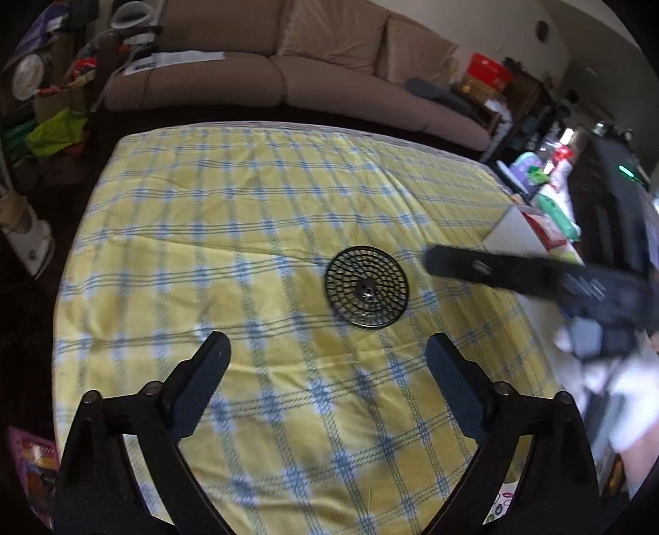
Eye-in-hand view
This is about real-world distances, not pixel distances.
Any idea how far pixel x=461, y=464 is from pixel x=398, y=215? Reply in plain English. Answer: The vector from pixel x=461, y=464 to pixel x=398, y=215 has a length of 244 mm.
Checking: how far is pixel x=398, y=215 from my camera right now? Reply in plain English. Answer: The camera depth at pixel x=398, y=215 is 265 mm.
i need the depth for pixel x=235, y=289
Reply in plain English. Answer: From where the picture was taken, pixel x=235, y=289 is about 160 mm away.
Camera-to-pixel x=356, y=216 range? Reply in plain English. Answer: The camera depth at pixel x=356, y=216 is 242 mm.
Tell me how far into the scene pixel x=461, y=464 sits, measured from the camera. Reply in plain English. Answer: Pixel x=461, y=464 is at a depth of 121 mm.
From the camera, how far is pixel x=255, y=52? Reply in plain English. Answer: The distance between the lens and pixel x=255, y=52 is 860 mm.
